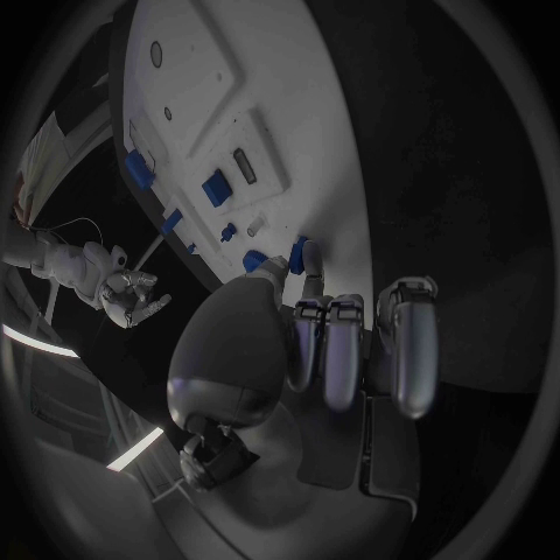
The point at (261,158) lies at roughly 10 cm from the camera.
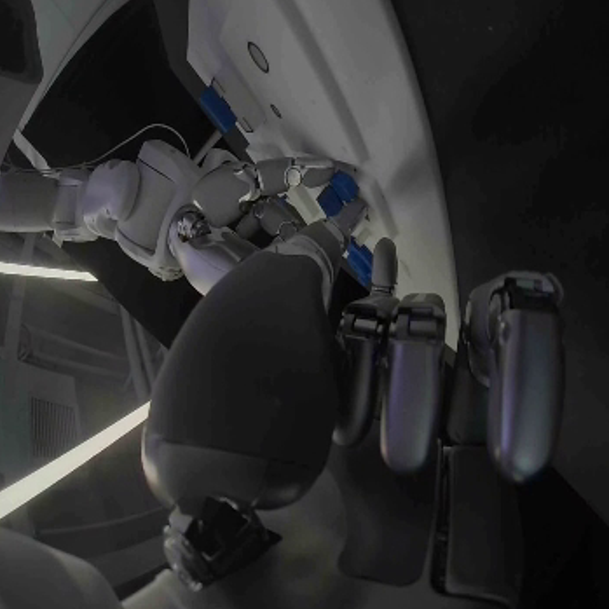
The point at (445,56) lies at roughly 6 cm from the camera.
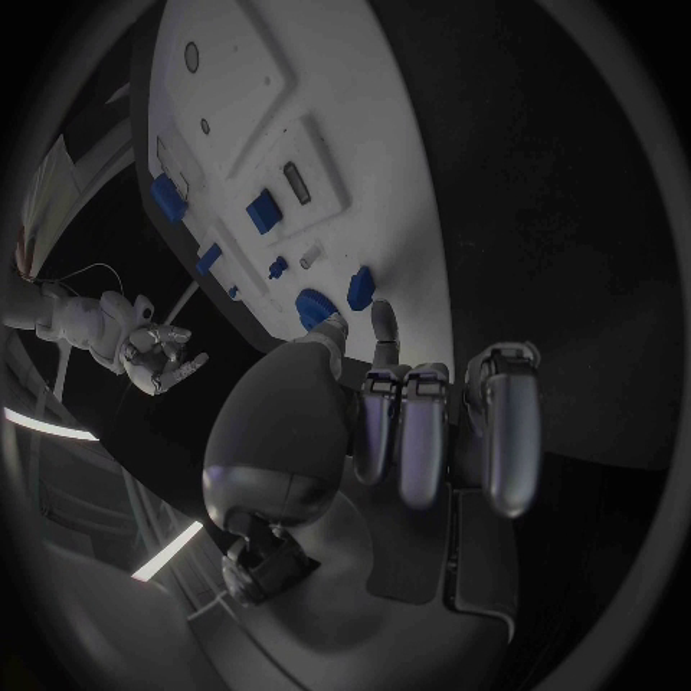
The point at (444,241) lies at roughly 10 cm from the camera.
